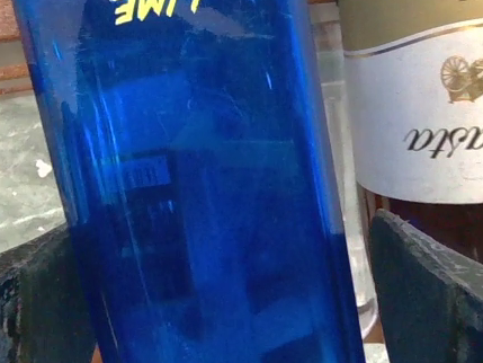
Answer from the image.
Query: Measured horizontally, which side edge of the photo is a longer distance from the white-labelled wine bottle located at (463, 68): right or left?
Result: Left.
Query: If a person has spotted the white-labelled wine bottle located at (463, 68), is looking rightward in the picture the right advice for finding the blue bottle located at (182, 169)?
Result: No.
